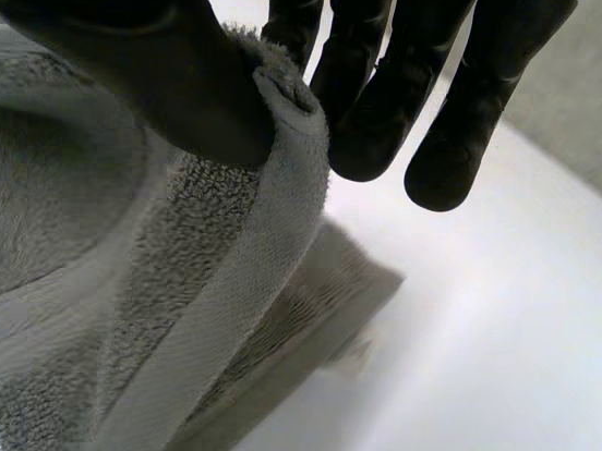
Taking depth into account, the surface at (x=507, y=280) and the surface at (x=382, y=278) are 12.4 cm apart.
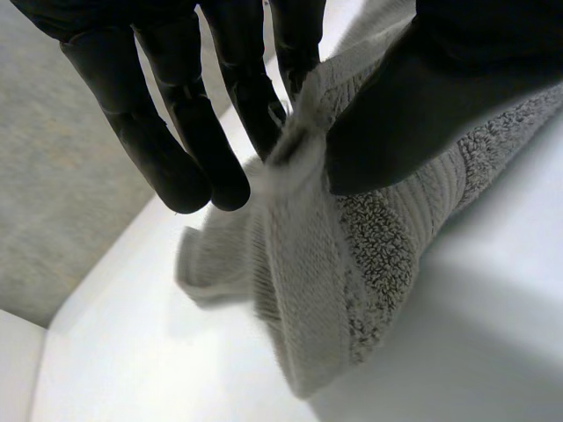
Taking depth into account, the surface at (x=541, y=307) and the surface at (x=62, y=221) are 65.9 cm apart.
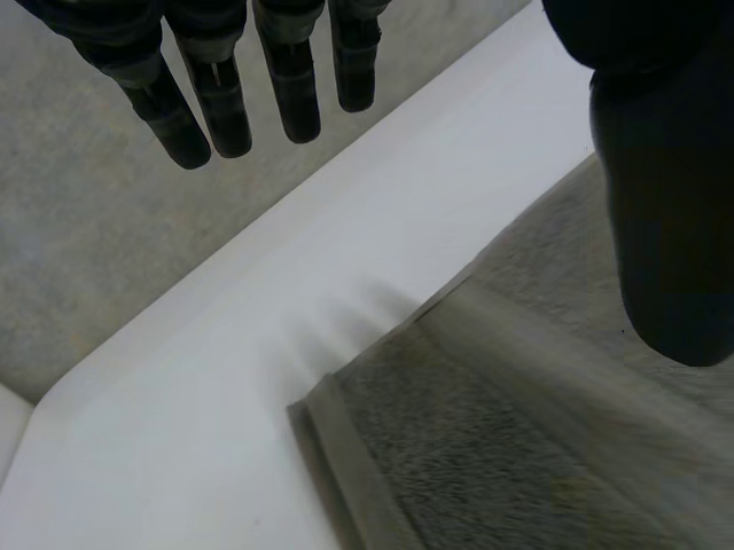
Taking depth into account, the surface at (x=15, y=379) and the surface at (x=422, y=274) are 53.1 cm apart.
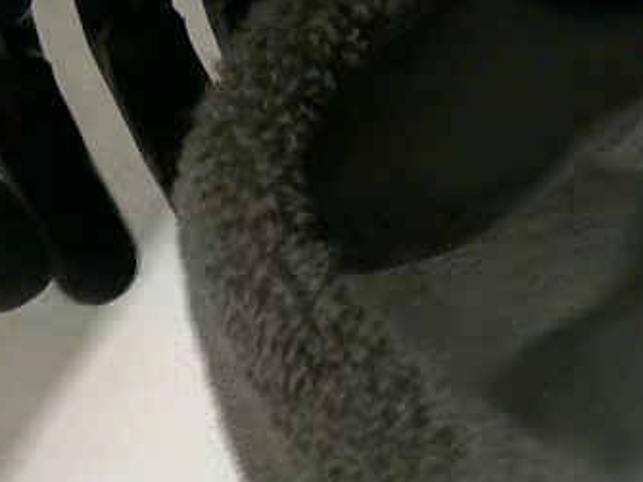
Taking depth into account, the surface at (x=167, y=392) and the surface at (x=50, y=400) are 21.0 cm apart.
